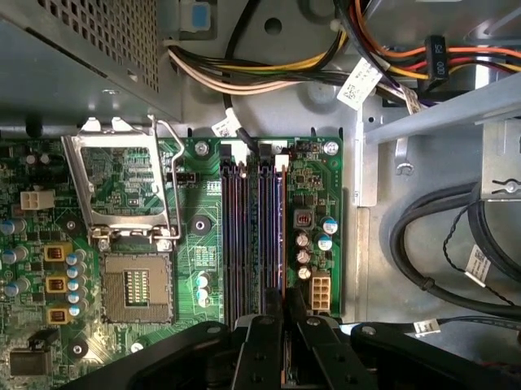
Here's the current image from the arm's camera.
The distance from the camera to the pale power connector near (320, 292) is 18 cm.
The empty processor socket near (139, 292) is roughly 4 cm across.
In camera coordinates, the ram near (282, 236) has a depth of 17 cm.
